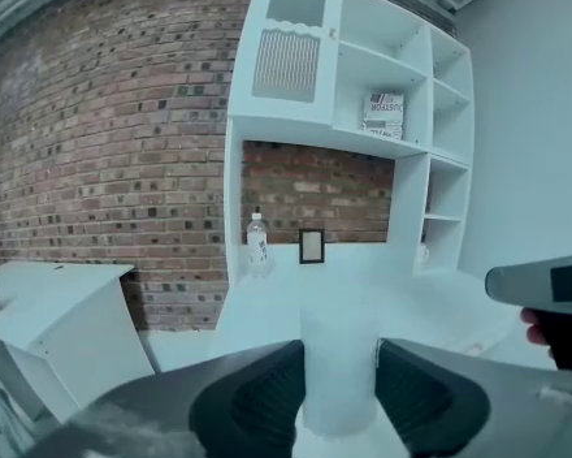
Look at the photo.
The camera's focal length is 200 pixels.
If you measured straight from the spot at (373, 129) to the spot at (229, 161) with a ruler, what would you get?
596 millimetres.
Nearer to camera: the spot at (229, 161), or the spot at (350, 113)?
The spot at (229, 161).
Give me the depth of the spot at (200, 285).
910 millimetres.
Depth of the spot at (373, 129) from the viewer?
723 millimetres.
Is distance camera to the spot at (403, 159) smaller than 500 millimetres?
No.
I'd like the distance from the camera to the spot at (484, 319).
337 millimetres.
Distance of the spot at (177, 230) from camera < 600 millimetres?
No.
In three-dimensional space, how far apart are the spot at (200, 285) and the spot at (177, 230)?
272 millimetres.
